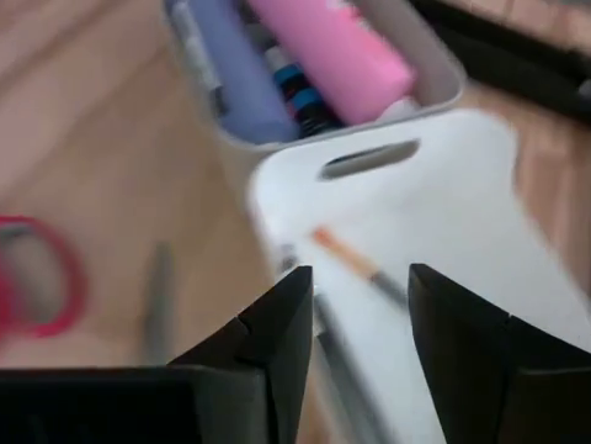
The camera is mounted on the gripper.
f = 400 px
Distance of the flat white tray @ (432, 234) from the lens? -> Roughly 25 centimeters
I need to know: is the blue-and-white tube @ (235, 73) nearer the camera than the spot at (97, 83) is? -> Yes
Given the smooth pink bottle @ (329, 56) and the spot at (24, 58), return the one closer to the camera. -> The smooth pink bottle @ (329, 56)
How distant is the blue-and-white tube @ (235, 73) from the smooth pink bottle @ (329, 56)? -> Roughly 6 centimeters
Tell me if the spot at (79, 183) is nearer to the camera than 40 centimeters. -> Yes
